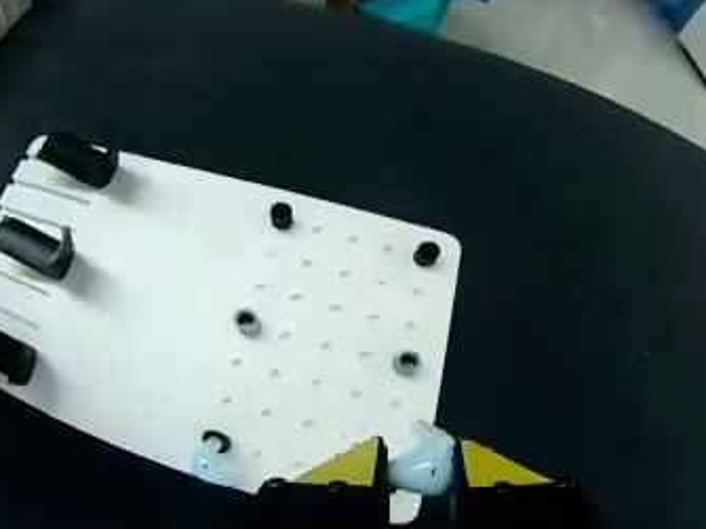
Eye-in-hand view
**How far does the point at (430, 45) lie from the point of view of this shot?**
0.326 m

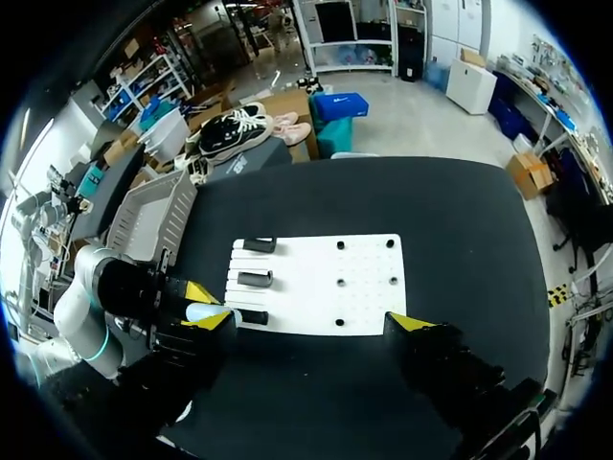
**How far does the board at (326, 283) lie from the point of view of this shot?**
0.304 m

